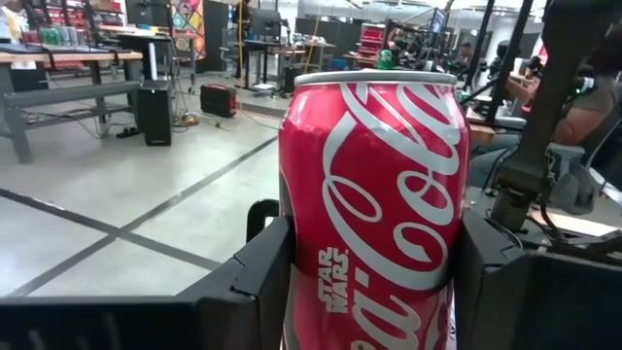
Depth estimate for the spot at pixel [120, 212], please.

Approx. 2.11 m.

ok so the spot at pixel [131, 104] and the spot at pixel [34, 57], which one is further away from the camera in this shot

The spot at pixel [131, 104].

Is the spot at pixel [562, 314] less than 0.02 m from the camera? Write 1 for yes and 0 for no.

0

